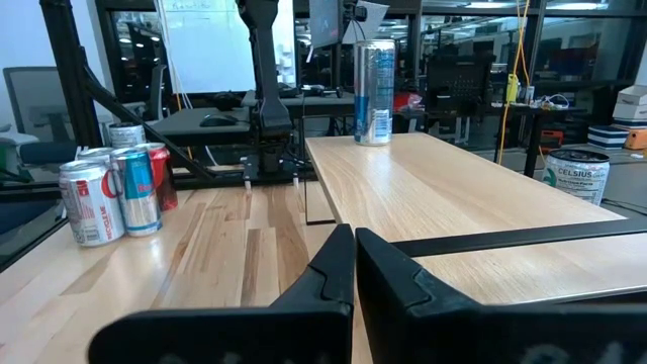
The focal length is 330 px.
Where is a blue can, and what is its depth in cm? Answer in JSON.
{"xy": [128, 158], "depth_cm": 49.4}
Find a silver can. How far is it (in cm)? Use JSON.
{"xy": [374, 51], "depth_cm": 42.4}
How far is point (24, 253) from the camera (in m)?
0.476
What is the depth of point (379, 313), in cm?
7.4
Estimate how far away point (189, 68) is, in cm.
297.0
